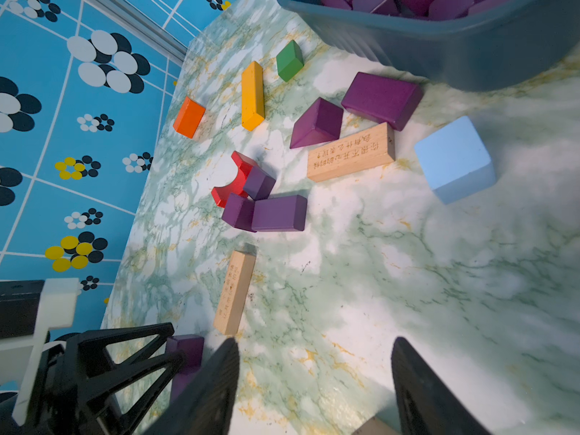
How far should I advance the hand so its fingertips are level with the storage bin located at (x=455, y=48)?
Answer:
Approximately 7.7 cm
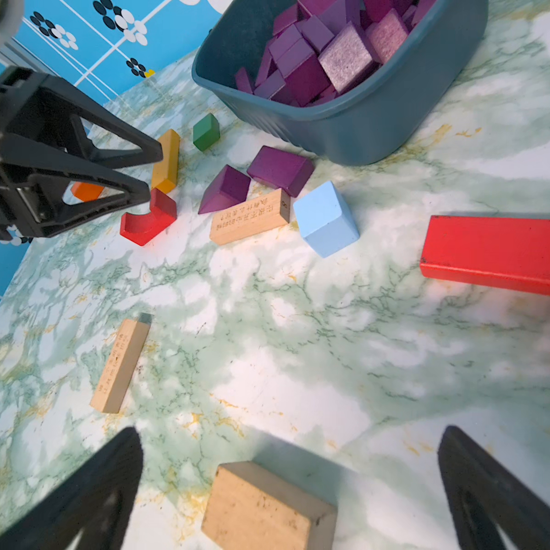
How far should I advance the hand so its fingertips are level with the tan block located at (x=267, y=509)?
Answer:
Approximately 1.7 cm
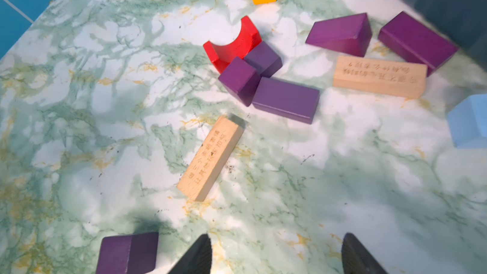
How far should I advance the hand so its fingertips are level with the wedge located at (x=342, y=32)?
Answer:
Approximately 15.7 cm
